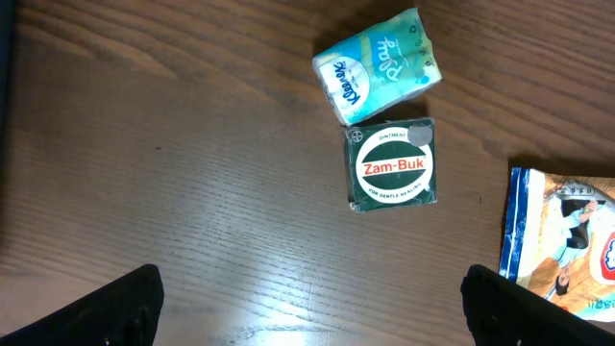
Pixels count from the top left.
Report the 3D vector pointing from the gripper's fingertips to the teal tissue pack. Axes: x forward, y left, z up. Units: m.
(0.107, -0.044, 0.102)
